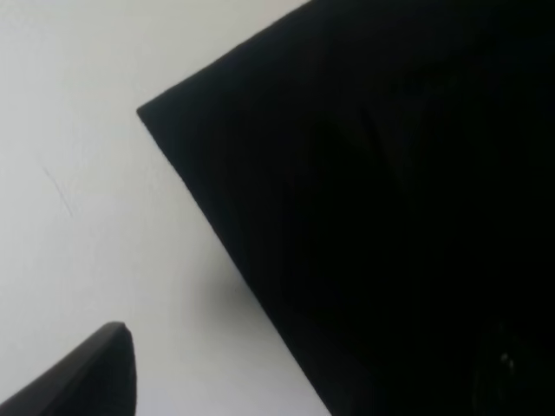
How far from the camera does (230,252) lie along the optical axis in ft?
0.501

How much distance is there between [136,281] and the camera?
0.497ft

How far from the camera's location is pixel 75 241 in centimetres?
14.7

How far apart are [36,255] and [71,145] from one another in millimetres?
34

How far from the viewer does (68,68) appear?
13.3cm

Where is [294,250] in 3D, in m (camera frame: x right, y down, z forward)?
(0.005, 0.013, 0.153)

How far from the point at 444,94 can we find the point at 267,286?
0.239ft

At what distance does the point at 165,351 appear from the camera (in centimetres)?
15.8

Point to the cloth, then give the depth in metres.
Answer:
[381, 217], 0.149 metres

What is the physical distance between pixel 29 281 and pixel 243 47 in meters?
0.089

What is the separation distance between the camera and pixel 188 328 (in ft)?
0.515

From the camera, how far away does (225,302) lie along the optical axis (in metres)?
0.157

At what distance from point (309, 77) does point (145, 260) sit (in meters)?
0.068

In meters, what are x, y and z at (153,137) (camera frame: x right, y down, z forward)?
(-0.033, -0.018, 0.142)

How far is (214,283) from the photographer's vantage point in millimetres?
155
